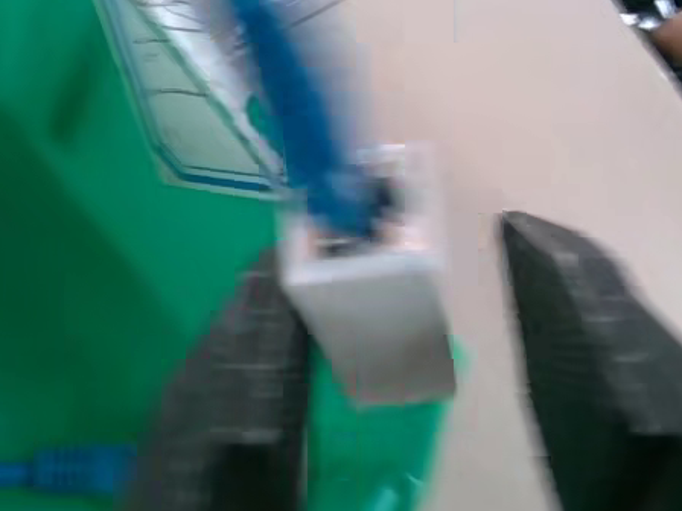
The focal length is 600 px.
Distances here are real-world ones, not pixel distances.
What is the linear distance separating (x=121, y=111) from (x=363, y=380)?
111 millimetres

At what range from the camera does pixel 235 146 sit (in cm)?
14.0

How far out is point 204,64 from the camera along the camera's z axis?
0.443 feet

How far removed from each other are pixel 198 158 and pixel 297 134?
0.281 feet

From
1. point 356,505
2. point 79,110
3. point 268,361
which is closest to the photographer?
point 268,361

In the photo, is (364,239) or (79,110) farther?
(79,110)

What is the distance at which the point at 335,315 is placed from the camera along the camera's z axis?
0.259 feet

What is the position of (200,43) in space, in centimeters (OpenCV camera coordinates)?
(-3.2, -4.9, 13.5)

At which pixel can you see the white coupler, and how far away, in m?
[372, 288], 0.076 m

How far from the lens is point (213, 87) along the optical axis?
0.135m

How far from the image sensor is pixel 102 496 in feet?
0.504

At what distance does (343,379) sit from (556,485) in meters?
0.031

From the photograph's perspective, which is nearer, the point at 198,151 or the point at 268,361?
the point at 268,361

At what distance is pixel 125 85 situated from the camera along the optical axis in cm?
15.4

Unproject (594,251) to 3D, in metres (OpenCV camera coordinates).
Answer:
(0.034, -0.001, 0.079)

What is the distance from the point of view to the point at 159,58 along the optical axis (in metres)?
0.141

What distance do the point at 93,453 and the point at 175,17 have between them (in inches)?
4.31

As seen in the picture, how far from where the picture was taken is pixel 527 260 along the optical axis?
0.083 metres
